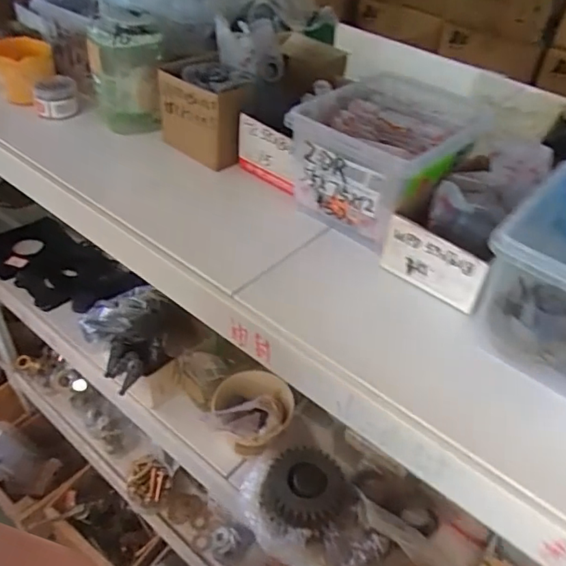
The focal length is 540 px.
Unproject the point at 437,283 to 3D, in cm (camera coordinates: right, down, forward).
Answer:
(15.3, 0.0, 52.8)

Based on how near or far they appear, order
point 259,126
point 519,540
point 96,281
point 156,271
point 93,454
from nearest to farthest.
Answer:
point 519,540
point 156,271
point 259,126
point 96,281
point 93,454

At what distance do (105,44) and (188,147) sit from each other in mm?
150

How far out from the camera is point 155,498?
1.01 m

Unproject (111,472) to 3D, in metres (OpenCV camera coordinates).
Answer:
(-0.354, 0.390, 1.104)

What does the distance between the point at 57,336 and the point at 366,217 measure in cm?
59.1

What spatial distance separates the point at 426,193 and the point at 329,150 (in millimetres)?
116

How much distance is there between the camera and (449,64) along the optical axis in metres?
1.05

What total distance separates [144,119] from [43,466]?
873 mm

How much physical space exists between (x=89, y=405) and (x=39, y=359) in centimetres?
17.0

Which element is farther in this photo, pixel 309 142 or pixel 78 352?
pixel 78 352

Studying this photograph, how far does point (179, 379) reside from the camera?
2.650 ft

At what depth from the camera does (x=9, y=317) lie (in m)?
1.15

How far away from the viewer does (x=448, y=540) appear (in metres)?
0.72

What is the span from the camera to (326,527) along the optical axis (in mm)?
649

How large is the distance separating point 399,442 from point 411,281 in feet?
0.57

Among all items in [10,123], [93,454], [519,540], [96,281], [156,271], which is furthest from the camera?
[93,454]

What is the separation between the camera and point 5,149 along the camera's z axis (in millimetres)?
636

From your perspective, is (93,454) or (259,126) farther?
(93,454)

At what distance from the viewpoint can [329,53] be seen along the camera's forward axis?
75.2 centimetres

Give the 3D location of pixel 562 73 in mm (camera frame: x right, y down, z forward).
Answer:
(814, -611, 1560)

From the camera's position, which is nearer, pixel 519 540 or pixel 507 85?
pixel 519 540

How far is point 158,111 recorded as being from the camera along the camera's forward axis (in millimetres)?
709
